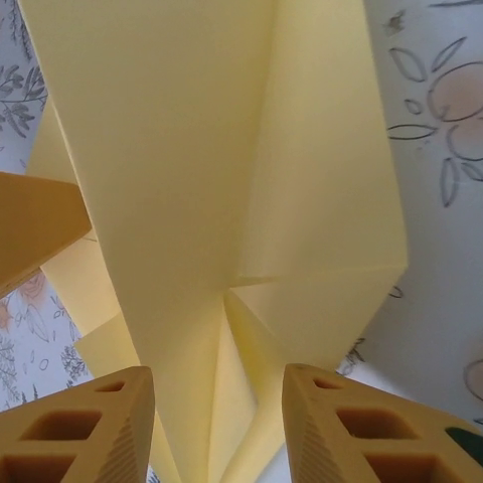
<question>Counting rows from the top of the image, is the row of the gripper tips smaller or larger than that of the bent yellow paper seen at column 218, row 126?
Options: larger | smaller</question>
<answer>larger</answer>
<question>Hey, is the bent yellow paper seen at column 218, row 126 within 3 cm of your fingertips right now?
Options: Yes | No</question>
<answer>No</answer>
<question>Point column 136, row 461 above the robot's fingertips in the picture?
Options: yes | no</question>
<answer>no</answer>
